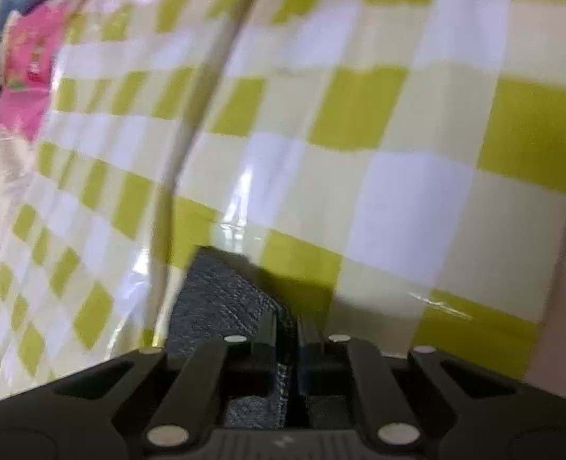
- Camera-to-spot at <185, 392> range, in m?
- 0.068 meters
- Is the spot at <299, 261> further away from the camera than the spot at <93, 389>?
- yes
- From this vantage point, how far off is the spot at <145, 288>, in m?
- 0.291 meters
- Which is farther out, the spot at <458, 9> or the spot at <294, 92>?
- the spot at <294, 92>
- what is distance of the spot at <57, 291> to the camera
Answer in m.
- 0.393 meters
